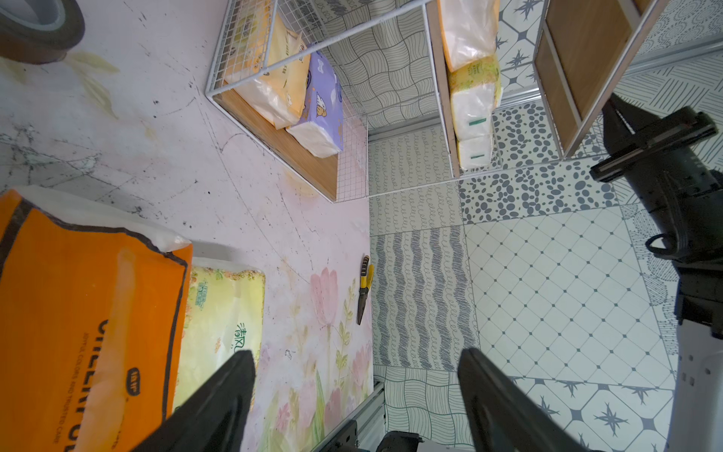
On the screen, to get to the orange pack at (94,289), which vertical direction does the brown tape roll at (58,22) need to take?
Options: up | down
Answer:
down
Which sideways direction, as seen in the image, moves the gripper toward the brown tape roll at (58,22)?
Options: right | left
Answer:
left
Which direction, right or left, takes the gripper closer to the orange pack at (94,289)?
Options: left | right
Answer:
left
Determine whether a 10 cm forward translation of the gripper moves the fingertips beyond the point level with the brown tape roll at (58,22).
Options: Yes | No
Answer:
No
